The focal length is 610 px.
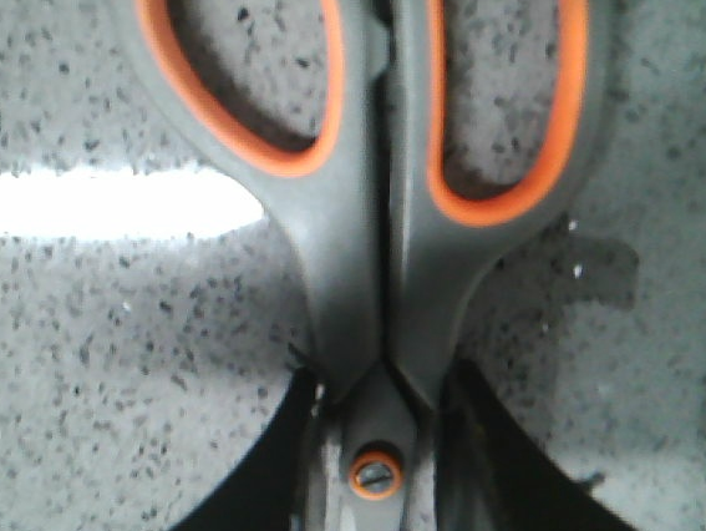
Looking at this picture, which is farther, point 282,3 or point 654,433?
point 654,433

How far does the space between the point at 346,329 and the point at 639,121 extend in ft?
0.213

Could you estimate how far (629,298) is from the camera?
0.393 feet

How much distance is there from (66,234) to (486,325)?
84 millimetres

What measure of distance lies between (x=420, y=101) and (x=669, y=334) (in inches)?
2.78

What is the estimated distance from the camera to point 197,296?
4.85 inches

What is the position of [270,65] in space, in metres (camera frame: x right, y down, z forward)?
(-0.014, -0.035, 0.106)

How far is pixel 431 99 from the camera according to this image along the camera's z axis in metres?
0.099

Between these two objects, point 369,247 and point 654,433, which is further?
point 654,433

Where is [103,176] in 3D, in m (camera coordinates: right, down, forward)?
(-0.046, -0.017, 0.116)

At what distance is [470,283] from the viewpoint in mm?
108

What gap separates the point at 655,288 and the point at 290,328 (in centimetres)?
7.3

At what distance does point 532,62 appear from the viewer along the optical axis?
104 mm

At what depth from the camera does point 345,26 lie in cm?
9.5

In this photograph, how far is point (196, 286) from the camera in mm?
122

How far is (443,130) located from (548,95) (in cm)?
1.9

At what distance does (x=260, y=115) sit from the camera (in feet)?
0.356

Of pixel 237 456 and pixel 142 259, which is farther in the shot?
pixel 142 259

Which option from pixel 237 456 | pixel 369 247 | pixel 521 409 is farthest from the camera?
pixel 521 409

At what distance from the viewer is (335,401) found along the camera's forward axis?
11.7 centimetres

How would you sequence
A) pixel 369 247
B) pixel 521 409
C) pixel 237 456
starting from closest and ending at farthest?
pixel 237 456, pixel 369 247, pixel 521 409

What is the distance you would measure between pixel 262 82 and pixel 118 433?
8.0 centimetres

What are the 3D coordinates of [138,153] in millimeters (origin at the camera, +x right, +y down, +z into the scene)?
(-39, -21, 114)
